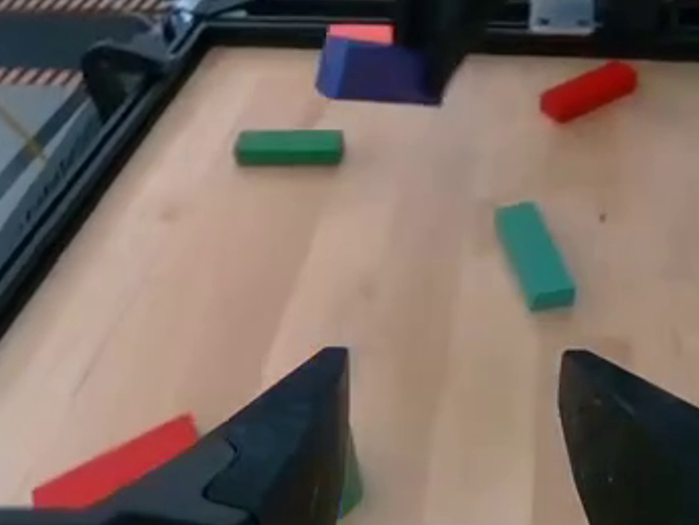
Distance of the table at (x=412, y=207) from the lens? Roughly is fine.
=> ~42 centimeters
Which is closer: pixel (x=11, y=479), pixel (x=90, y=288)?
=> pixel (x=11, y=479)
Pixel (x=11, y=479) is how far from pixel (x=67, y=37)? Roughly is fine.
=> ~264 centimeters
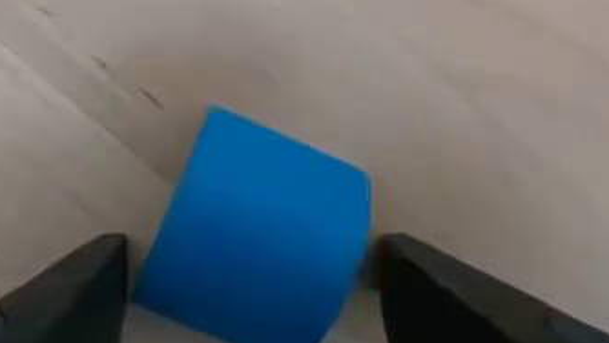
Distance of the small blue block at (x=256, y=232) from the lens? Roughly is fine.
=> ~8 centimeters
Which is closer: pixel (x=17, y=325), pixel (x=365, y=227)?
=> pixel (x=17, y=325)
Pixel (x=30, y=291) is how far from pixel (x=287, y=199)? Roughly is fine.
=> ~4 centimeters
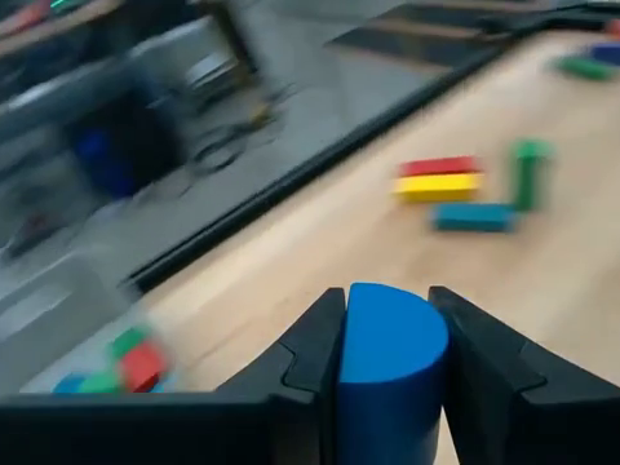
Distance of the blue round-topped block at (x=392, y=348) from the lens? Roughly is fine.
=> ~8 centimeters
Which is closer: pixel (x=100, y=243), pixel (x=545, y=218)?
=> pixel (x=545, y=218)
Pixel (x=100, y=243) is how far from the blue round-topped block at (x=392, y=348)? Roughly is fine.
=> ~233 centimeters
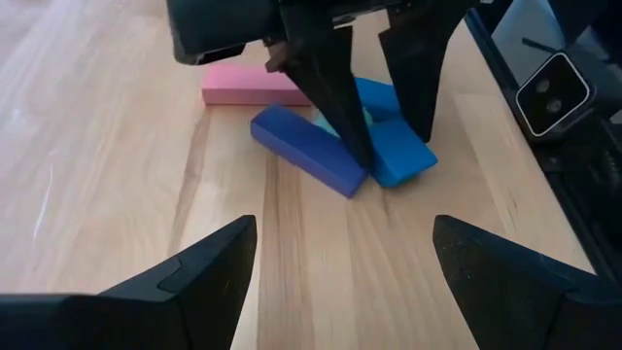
Distance of the pink bar at (x=254, y=86) from the lens? Roughly is fine.
=> ~22 centimeters
Which is closer: pixel (x=410, y=227), pixel (x=290, y=57)?
=> pixel (x=290, y=57)
Pixel (x=410, y=227) is how far from the pink bar at (x=254, y=86)? Roughly is fine.
=> ~14 centimeters
